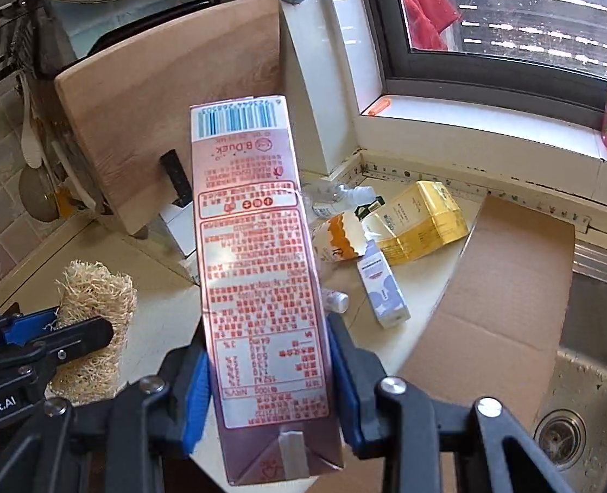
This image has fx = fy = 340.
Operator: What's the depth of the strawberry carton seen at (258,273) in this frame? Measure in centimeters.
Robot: About 10.7cm.
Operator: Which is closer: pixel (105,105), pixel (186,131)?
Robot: Pixel (105,105) is the nearer one.
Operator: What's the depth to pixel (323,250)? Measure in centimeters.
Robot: Somewhere near 40.5cm.
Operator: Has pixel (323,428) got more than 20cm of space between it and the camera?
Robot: No.
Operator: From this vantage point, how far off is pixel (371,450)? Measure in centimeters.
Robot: About 6.7cm from the camera.
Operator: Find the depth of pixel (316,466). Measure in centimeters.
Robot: I'd estimate 9.1cm.
